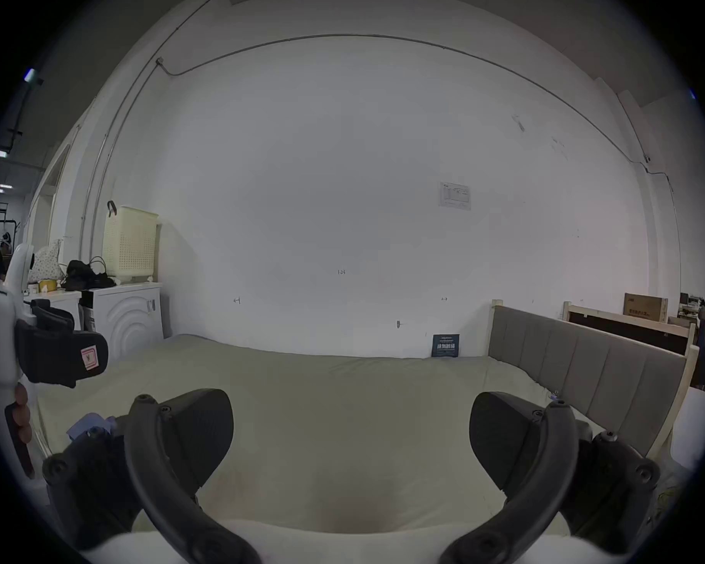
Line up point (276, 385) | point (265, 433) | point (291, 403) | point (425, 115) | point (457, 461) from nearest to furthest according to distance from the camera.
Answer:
1. point (457, 461)
2. point (265, 433)
3. point (291, 403)
4. point (276, 385)
5. point (425, 115)

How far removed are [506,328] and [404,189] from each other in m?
0.97

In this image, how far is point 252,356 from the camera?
1.02 m

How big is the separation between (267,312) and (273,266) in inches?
10.61

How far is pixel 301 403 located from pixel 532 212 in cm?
180.1

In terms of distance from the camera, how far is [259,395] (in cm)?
67.1

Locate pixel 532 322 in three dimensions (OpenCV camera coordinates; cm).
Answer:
(81.9, 17.8, 76.6)

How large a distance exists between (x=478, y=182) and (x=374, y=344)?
1.22 metres

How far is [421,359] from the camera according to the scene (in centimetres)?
112.2

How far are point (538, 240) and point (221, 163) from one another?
228.8cm

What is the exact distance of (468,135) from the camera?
1167 millimetres

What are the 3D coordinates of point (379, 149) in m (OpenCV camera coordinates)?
(0.163, -0.814, 1.181)

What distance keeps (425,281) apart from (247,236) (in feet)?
3.54

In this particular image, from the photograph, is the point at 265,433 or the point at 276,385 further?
the point at 276,385

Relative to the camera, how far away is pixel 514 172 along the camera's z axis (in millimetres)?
1169

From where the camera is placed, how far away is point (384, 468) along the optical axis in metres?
0.39

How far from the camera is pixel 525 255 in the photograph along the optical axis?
46.57 inches

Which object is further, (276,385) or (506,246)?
(506,246)

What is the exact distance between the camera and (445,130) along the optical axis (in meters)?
1.17

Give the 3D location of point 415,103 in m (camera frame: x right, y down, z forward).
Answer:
(0.440, -1.252, 1.163)

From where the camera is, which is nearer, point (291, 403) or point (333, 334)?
point (291, 403)

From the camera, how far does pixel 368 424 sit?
0.57m

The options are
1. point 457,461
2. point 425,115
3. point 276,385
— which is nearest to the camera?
point 457,461
